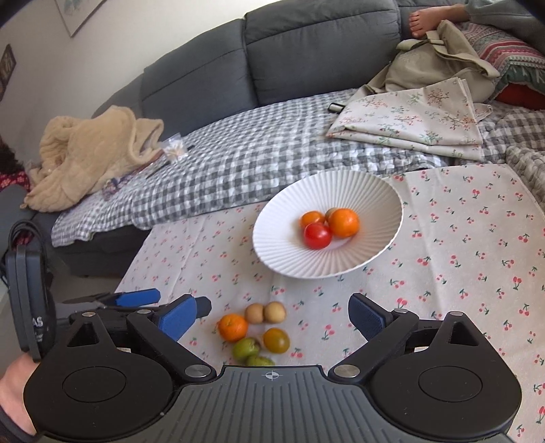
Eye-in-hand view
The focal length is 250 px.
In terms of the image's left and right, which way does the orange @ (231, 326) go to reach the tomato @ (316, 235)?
right
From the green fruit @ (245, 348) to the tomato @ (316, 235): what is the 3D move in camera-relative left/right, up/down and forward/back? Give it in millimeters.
91 millimeters right / 129 millimeters up / 72 millimeters forward
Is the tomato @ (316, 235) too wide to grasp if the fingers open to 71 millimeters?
no
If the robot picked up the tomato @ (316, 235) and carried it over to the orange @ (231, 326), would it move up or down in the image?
down
